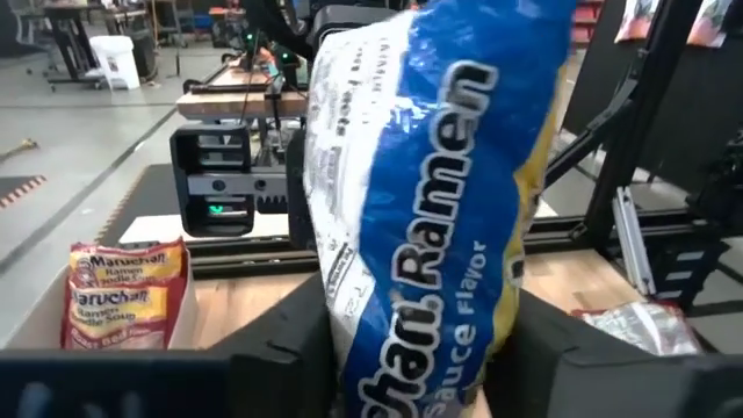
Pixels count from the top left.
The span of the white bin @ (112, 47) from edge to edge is 42 cm.
